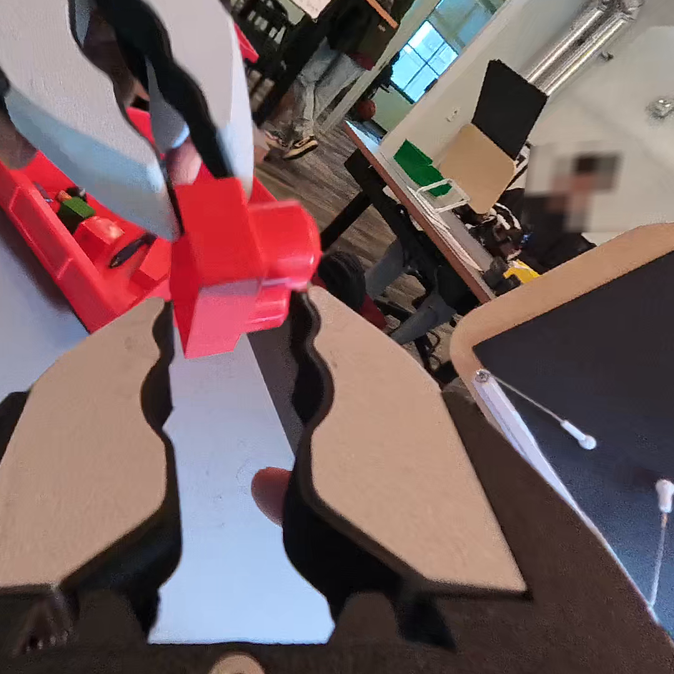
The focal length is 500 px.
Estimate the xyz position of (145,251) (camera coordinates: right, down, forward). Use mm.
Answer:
(-212, -94, 513)

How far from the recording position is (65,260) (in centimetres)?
34.8

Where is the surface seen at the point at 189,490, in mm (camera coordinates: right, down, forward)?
(-114, 113, 360)

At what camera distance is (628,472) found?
0.429m

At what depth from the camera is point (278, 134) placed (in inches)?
161.29

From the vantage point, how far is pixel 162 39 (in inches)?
5.32

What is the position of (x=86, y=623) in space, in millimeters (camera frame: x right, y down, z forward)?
(-29, 33, 53)

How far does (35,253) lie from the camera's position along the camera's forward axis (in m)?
0.371

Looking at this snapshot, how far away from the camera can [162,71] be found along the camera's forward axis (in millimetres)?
138

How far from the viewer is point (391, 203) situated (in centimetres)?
228.9

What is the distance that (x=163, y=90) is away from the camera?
0.470 ft

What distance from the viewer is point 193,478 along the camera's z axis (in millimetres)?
370
